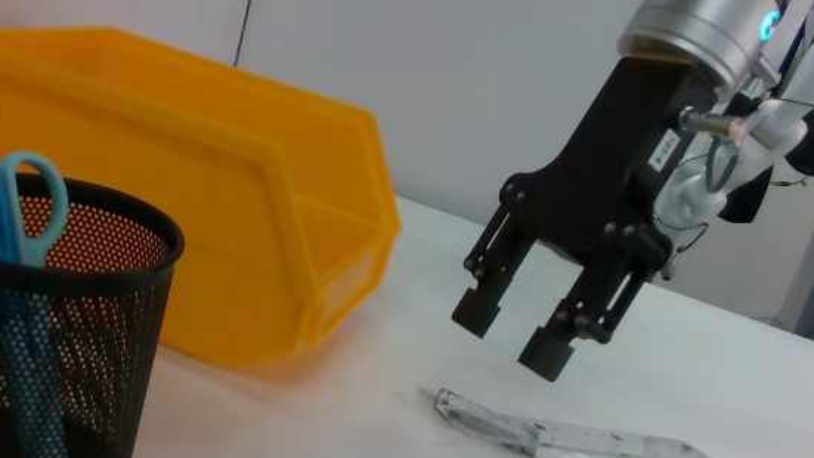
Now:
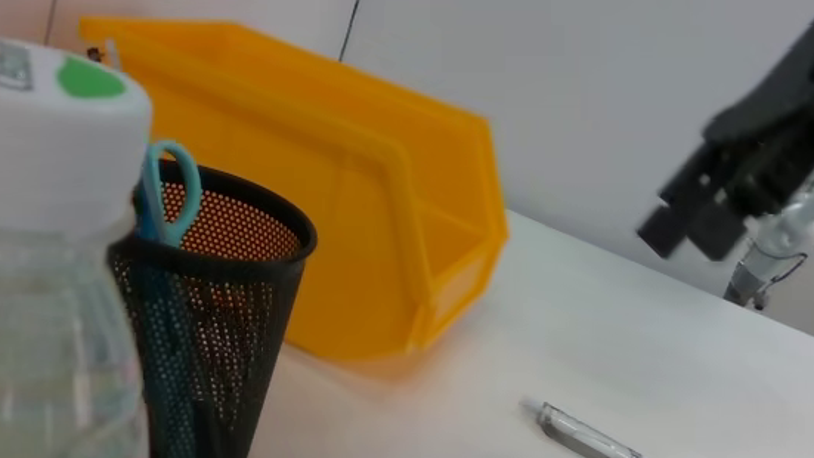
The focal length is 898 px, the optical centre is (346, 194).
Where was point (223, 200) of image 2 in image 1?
[90, 211]
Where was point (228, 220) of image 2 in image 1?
[97, 232]
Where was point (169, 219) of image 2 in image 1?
[33, 234]
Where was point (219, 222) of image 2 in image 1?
[87, 234]
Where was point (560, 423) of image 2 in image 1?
[456, 406]
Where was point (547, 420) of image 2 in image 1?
[443, 404]
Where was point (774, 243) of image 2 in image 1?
[677, 214]
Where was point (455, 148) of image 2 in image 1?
[342, 143]
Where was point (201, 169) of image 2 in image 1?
[67, 180]
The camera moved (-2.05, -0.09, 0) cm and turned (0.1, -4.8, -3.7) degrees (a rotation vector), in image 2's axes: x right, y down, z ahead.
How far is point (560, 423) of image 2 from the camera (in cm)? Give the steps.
In image 1: (456, 406)
Lens distortion: small
Corrected for the turn = (456, 406) rotated by (-0.1, 4.8, 3.7) degrees = (519, 420)
Shift in x = 519 - 560 = -41 px
Pixels from centre = 519 - 346 = 173 px
Depth = (focal length * move right - pixels from centre * move ahead) / shift = (898 * (-2.05) - 173 * 0) / (-41) = (-1840.9 - 0) / (-41) = -1840.9 / (-41) = 44.9 cm
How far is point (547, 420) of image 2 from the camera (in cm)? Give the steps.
In image 1: (443, 404)
Lens distortion: small
Corrected for the turn = (443, 404) rotated by (-0.1, 4.8, 3.7) degrees = (506, 417)
Shift in x = 506 - 547 = -41 px
Pixels from centre = 506 - 346 = 160 px
Depth = (focal length * move right - pixels from centre * move ahead) / shift = (898 * (-2.05) - 160 * 0) / (-41) = (-1840.9 - 0) / (-41) = -1840.9 / (-41) = 44.9 cm
